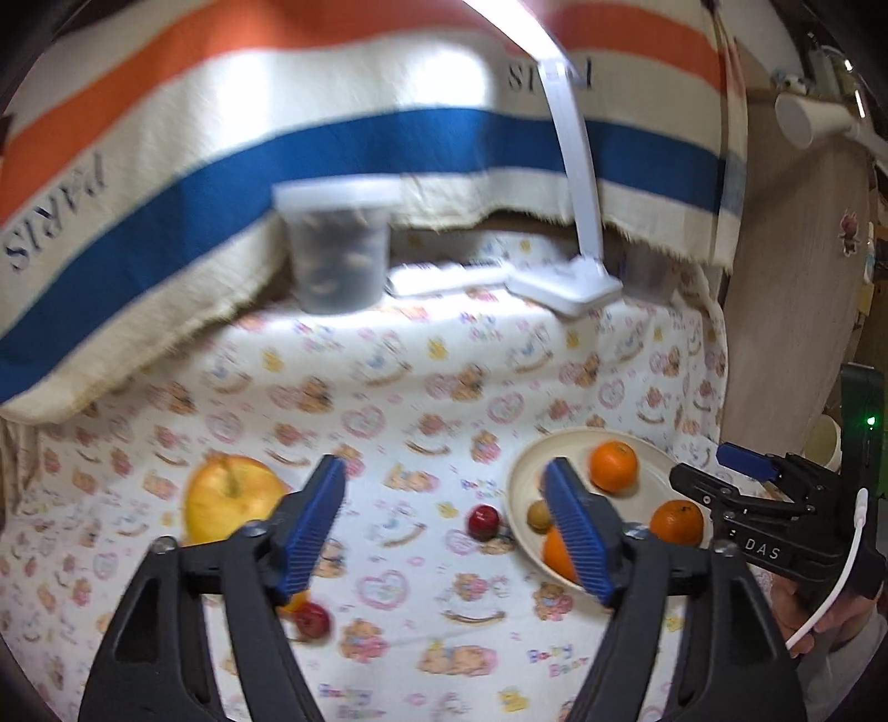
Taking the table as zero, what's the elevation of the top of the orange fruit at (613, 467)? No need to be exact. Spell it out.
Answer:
Five centimetres
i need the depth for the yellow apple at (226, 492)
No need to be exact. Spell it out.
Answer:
Nineteen centimetres
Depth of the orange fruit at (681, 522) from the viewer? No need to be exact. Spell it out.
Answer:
Twenty centimetres
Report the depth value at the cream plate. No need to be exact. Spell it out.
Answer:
Twenty-eight centimetres
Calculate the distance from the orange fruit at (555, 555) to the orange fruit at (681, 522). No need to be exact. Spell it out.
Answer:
Eleven centimetres
